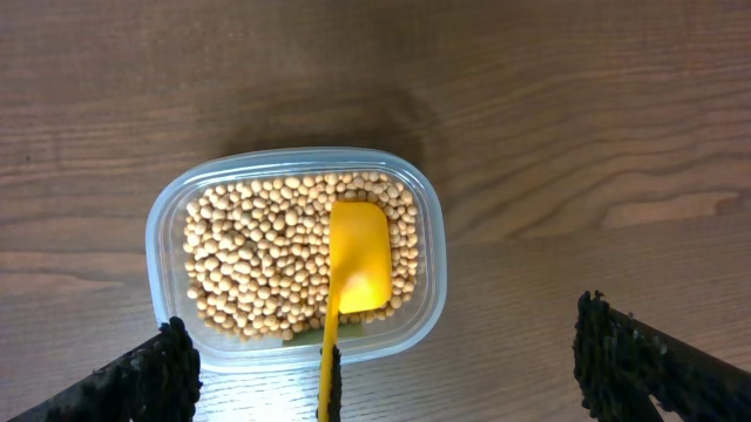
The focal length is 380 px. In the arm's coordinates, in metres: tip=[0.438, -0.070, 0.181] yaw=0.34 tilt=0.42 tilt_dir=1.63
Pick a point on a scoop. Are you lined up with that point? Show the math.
Scoop: at (358, 235)
Where the gripper would land: (346, 267)
Gap right in the image ≈ 0.006 m
Gap up in the image ≈ 0.018 m
Image right, in the arm's axes = (cos(yaw), sin(yaw)) = (cos(0.34), sin(0.34)) = (0.943, 0.333)
Image up, in the arm's axes = (-sin(yaw), cos(yaw)) = (-0.333, 0.943)
Move = gap right * image right + gap up * image up = 0.006 * (0.943, 0.333) + 0.018 * (-0.333, 0.943) = (0.000, 0.019) m
Target = tip + move = (0.438, -0.070) + (0.000, 0.019) = (0.438, -0.051) m
Distance to move = sqrt(0.000^2 + 0.019^2) = 0.019 m
Lined up (within 0.02 m)? 0.019 < 0.02, so yes
